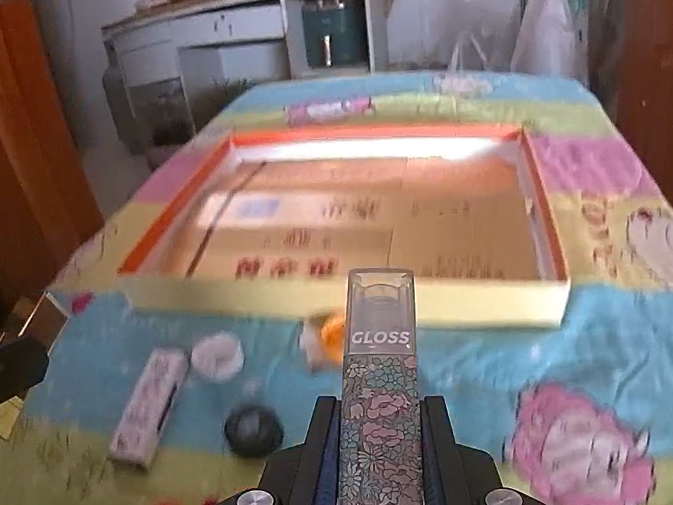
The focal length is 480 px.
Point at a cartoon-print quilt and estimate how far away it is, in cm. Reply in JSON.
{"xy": [585, 361], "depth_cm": 25.1}
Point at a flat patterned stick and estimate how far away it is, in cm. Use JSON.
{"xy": [148, 407], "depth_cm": 23.8}
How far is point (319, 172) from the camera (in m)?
0.44
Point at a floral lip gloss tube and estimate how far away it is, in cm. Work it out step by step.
Position in the image: (379, 438)
Edges: (341, 413), (420, 413)
Apparent span = 420 − 341 = 79 px
True span ≈ 1.9 cm
Distance = focal length × true span / apparent span = 480 × 1.9 / 79 = 11.5 cm
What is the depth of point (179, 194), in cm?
37.6
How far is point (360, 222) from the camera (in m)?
0.36
